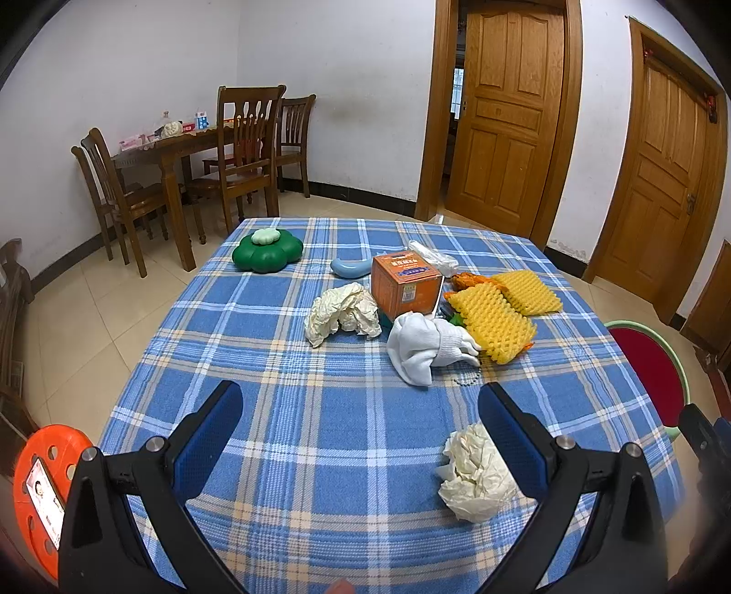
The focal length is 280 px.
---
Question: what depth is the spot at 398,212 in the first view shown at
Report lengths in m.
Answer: 2.1

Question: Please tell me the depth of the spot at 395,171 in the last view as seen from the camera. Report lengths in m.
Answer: 1.9

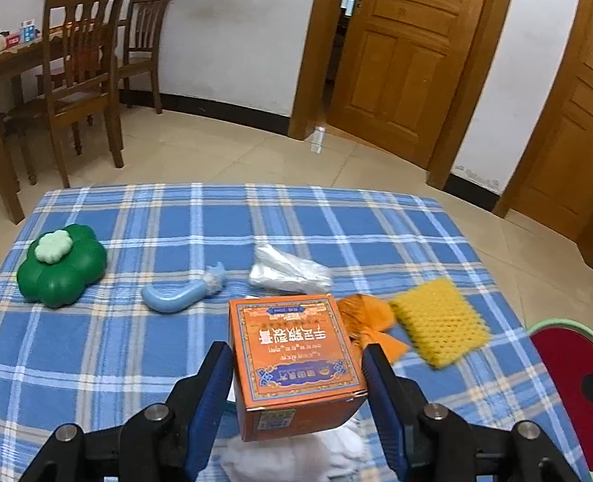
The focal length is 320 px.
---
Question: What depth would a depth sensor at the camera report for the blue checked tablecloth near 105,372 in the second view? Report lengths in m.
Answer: 0.2

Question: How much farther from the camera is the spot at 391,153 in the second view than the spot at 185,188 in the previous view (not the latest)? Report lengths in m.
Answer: 0.7

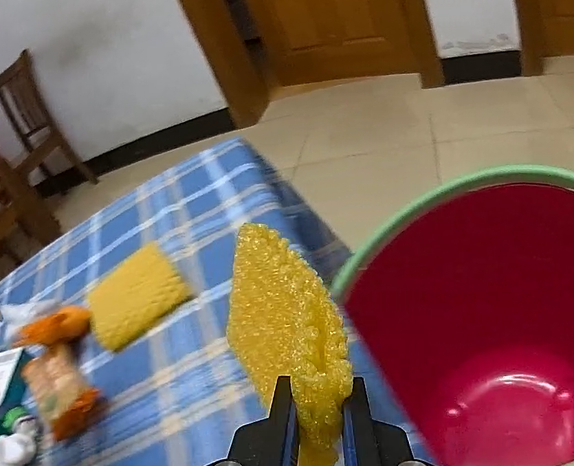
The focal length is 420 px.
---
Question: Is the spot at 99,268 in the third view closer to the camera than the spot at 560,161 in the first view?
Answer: Yes

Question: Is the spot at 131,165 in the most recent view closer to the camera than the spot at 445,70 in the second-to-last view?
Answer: No

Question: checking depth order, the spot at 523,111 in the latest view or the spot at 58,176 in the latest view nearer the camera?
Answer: spot at 523,111 in the latest view

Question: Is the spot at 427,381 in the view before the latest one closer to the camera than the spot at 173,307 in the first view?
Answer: Yes

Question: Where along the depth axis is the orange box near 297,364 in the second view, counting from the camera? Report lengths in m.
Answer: 0.1

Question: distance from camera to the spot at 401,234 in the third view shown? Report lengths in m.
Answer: 0.3

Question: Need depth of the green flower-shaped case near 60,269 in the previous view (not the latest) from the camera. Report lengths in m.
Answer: 0.2

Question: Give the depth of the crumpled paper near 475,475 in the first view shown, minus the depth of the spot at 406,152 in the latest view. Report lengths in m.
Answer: -1.2

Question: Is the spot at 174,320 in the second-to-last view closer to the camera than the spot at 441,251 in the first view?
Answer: Yes

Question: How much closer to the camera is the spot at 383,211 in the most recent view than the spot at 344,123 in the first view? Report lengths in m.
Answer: 0.7

